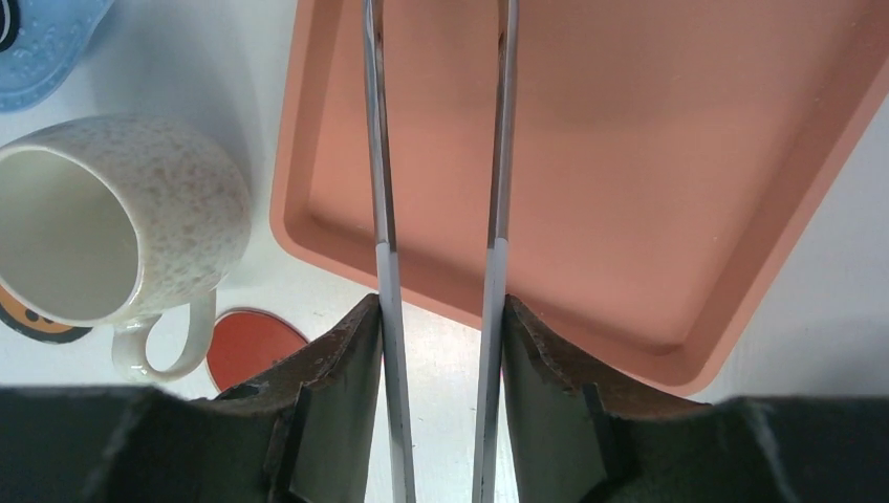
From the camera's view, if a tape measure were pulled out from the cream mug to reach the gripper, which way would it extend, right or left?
right
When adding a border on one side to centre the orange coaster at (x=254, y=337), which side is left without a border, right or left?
right
